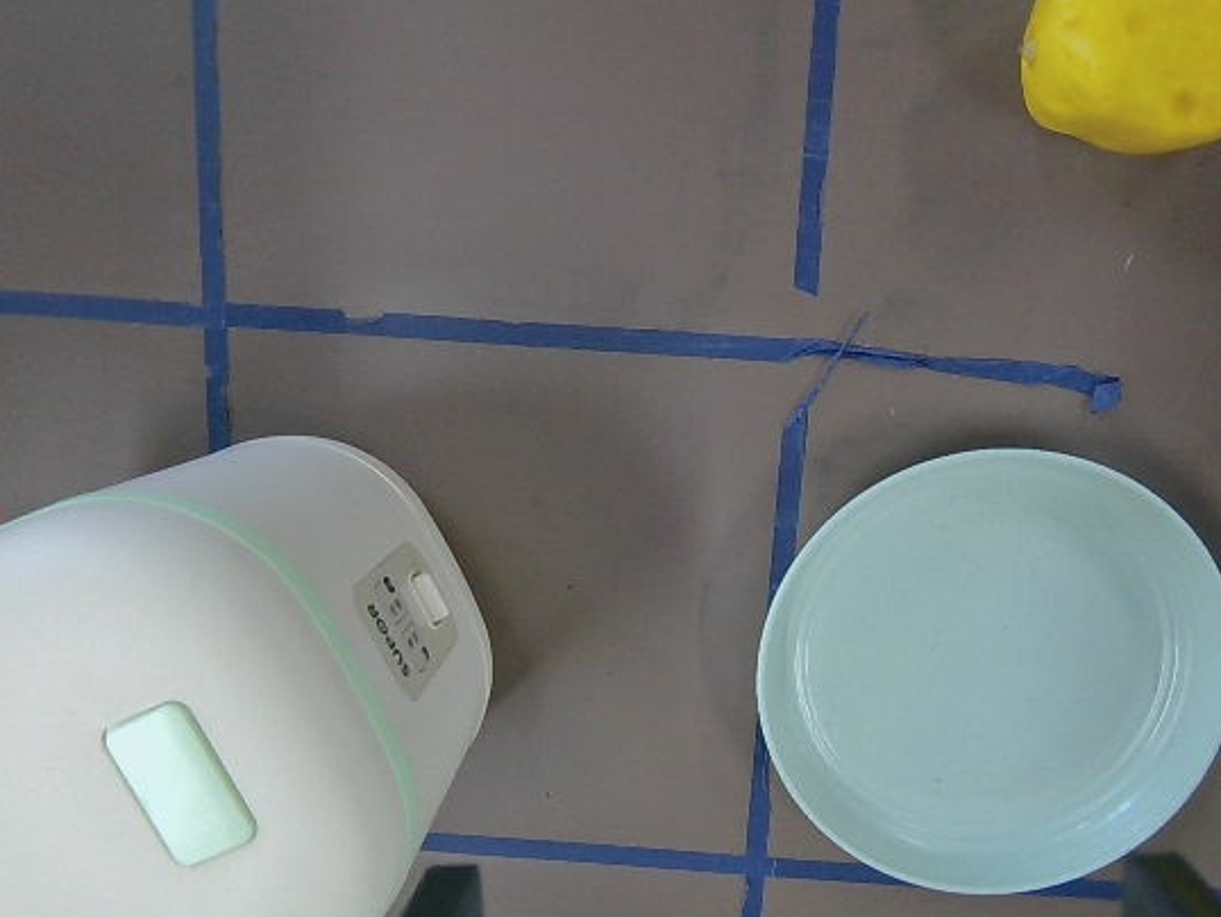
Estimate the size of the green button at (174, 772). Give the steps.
True size ≈ 4.4 cm
Edge pixels: (140, 714), (221, 853)
Size in pixels = √((221 − 140)² + (853 − 714)²) = 161 px
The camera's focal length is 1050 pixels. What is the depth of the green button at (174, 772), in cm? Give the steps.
Distance = focal length × true size ÷ size in pixels = 1050 × 4.4 ÷ 161 = 28.7 cm
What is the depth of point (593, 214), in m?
0.423
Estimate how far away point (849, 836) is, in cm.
46.1
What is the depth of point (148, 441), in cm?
45.1
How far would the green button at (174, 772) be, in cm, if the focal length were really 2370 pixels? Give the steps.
Distance = focal length × true size ÷ size in pixels = 2370 × 4.4 ÷ 161 = 64.8 cm
